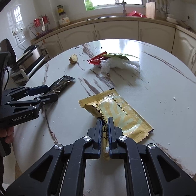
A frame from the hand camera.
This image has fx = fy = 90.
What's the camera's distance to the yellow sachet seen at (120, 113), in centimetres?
12.4
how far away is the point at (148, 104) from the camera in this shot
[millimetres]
132
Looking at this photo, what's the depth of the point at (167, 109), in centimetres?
11.8
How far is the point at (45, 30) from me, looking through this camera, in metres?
0.810
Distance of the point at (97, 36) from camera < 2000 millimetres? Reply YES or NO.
YES.
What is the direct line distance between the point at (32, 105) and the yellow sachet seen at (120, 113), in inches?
5.9
